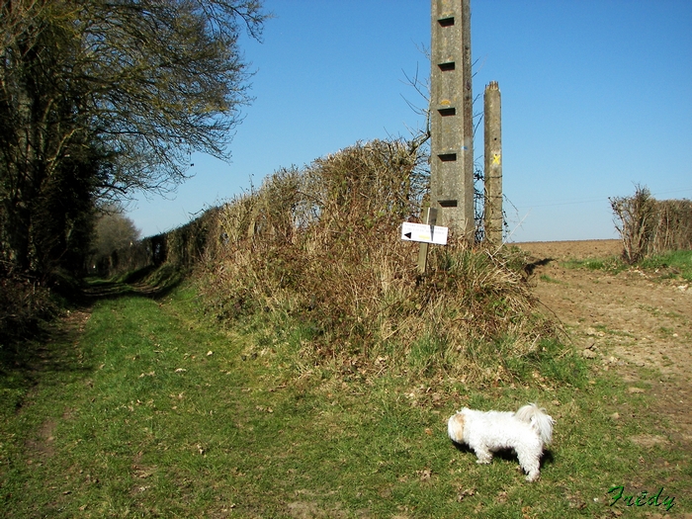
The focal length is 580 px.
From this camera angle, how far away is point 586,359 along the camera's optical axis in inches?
290

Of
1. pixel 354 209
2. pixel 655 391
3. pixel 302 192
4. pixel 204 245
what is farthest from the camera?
pixel 204 245

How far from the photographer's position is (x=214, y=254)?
14.7m

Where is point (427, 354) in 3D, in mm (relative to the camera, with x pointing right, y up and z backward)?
(989, -1151, -7078)

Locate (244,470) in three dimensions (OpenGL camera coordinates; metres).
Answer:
(-0.91, -1.89, -5.23)

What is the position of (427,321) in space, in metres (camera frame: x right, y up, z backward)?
(1.04, -0.79, -7.43)

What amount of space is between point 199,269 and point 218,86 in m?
5.06

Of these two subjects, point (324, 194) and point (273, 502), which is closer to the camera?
point (273, 502)

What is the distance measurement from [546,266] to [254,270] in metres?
6.23

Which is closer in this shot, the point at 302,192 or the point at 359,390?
the point at 359,390

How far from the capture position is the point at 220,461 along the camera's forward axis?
5.39 m

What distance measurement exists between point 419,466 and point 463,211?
14.7 ft

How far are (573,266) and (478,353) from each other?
6348 millimetres

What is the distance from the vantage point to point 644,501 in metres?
4.37

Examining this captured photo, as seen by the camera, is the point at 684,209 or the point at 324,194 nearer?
the point at 324,194

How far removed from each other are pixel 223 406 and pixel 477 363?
3.05 metres

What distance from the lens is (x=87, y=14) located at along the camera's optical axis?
1374 centimetres

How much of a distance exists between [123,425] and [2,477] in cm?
132

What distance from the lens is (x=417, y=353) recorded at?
7.12 m

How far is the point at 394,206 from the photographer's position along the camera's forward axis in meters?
9.39

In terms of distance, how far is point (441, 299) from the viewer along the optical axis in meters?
7.63

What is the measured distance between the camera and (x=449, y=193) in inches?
344

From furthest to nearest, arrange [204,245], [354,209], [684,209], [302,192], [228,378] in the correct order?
[204,245]
[684,209]
[302,192]
[354,209]
[228,378]
